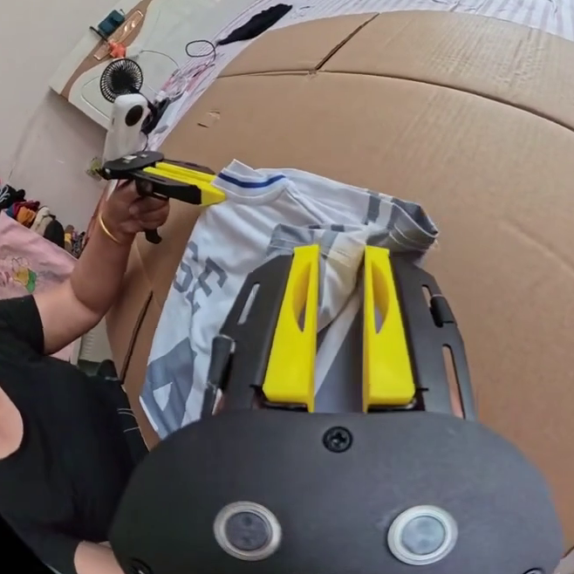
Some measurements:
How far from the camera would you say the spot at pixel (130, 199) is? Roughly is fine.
~45 centimeters
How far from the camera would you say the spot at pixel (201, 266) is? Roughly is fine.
~43 centimeters
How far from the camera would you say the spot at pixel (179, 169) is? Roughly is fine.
~42 centimeters
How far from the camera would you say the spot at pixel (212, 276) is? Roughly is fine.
~41 centimeters
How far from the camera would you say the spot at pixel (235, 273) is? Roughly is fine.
~39 centimeters
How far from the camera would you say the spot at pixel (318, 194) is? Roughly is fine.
~32 centimeters
